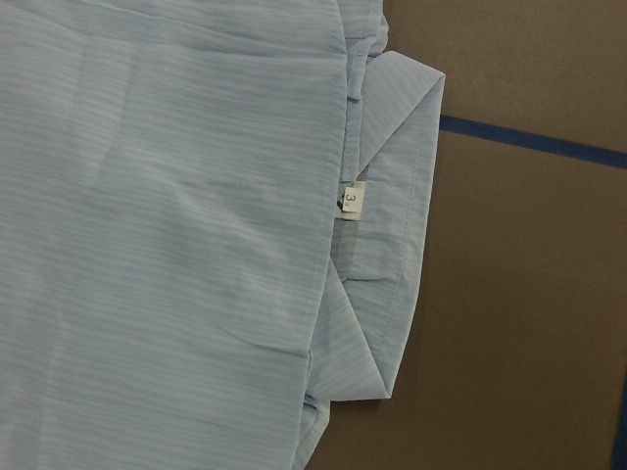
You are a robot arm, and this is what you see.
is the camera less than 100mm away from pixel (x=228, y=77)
No
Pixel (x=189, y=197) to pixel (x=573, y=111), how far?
~245mm
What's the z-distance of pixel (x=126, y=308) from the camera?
The depth is 279mm.
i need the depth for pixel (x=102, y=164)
290mm or so.
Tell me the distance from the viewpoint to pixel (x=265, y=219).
Looks like 282mm.
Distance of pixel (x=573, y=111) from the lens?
Roughly 281mm.
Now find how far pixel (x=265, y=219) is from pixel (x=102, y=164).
It comes to 112mm.
